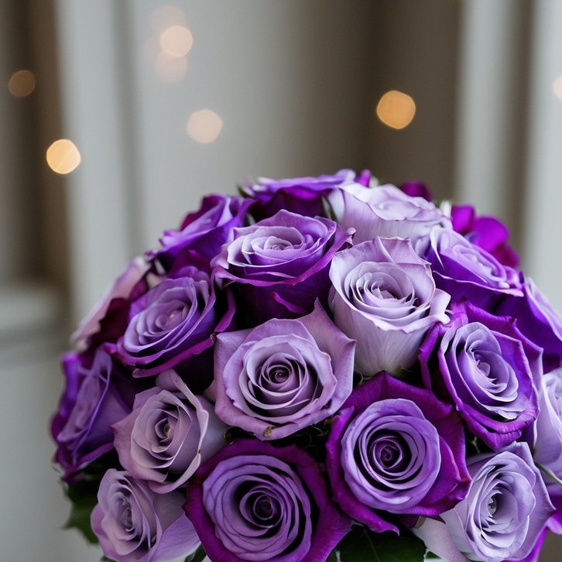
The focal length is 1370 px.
**Question:** please estimate depth for the dark purple rose seen at (265, 511)
**Answer:** Approximately 22.5 inches

**Question:** The spot at pixel (480, 498) is how far from the camera?
**Answer:** Approximately 22.7 inches

**Question:** How much distance separates the camera from the spot at pixel (258, 520)?
**Answer:** Approximately 22.5 inches

**Question:** In this picture, how far from the camera is the spot at pixel (549, 338)?
**Answer:** Approximately 24.9 inches

